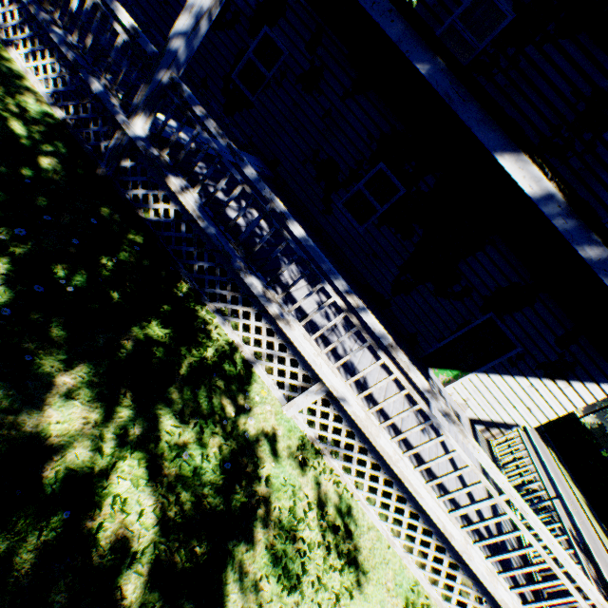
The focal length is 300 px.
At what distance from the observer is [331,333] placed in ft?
18.0

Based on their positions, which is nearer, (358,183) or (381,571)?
(381,571)

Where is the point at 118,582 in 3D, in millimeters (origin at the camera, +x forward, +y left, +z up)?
(2355, 1439, -2160)

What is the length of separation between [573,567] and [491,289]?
18.5ft

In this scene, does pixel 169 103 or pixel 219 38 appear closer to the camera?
pixel 219 38

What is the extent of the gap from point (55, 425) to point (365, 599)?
416 cm

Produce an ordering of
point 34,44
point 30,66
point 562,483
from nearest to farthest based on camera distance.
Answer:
point 30,66 < point 34,44 < point 562,483

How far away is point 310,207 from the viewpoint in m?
9.06

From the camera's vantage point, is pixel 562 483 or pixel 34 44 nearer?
pixel 34 44

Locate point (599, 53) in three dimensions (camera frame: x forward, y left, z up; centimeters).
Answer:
(624, -608, 514)

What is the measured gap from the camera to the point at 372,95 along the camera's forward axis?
7.85 m

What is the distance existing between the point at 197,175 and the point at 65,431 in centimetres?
443

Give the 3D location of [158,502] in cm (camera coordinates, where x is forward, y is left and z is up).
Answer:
(287, 138, -187)

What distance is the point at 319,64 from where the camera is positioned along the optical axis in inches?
320

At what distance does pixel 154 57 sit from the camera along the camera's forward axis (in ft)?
14.4

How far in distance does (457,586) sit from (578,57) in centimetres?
1017

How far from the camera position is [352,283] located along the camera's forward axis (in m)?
8.57

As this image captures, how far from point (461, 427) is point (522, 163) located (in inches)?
125

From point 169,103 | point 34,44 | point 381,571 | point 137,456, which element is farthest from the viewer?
point 169,103

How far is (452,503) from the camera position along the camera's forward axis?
4.90 metres

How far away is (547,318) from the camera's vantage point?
756 cm

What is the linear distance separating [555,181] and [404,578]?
5615 millimetres

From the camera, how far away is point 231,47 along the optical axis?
885 centimetres
